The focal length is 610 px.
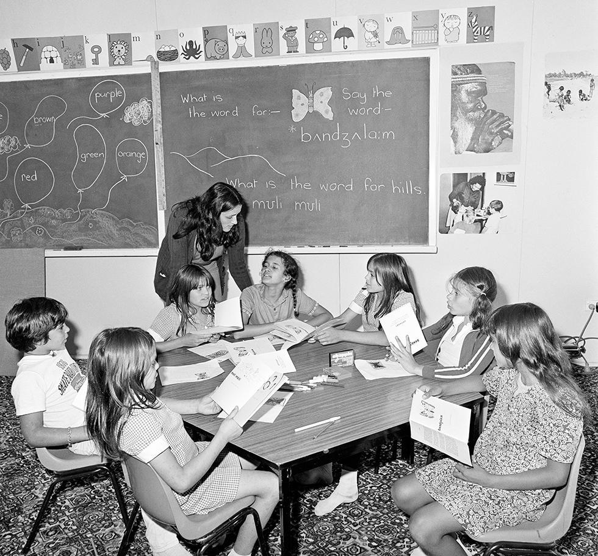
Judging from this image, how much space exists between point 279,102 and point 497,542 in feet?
11.3

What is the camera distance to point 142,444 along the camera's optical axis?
173 centimetres

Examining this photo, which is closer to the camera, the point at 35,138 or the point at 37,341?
the point at 37,341

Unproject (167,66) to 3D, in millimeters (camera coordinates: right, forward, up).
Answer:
(-982, 4535, 1579)

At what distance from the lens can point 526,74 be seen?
4227 millimetres

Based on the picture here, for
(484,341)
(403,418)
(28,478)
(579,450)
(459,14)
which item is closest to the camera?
(579,450)

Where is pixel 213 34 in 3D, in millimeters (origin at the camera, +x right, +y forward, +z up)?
(-629, 4453, 1788)

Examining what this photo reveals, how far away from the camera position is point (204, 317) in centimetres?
327

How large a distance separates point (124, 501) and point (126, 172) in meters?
2.79

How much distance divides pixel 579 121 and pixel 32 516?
414cm

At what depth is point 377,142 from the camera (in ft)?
14.3

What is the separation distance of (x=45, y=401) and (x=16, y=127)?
333 cm

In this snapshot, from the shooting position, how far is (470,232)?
442 cm

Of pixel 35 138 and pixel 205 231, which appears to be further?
pixel 35 138

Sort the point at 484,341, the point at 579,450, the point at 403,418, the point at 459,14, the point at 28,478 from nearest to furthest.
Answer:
the point at 579,450
the point at 403,418
the point at 484,341
the point at 28,478
the point at 459,14

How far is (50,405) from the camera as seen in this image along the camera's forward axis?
91.6 inches

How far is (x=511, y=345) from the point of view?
1882 millimetres

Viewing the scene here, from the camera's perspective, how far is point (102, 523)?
264 cm

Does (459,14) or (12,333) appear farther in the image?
(459,14)

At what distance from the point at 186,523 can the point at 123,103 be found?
365 centimetres

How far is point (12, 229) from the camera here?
497cm

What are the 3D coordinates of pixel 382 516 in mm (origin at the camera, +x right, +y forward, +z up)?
(358, 2613, -1026)

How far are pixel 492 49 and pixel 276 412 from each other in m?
3.26
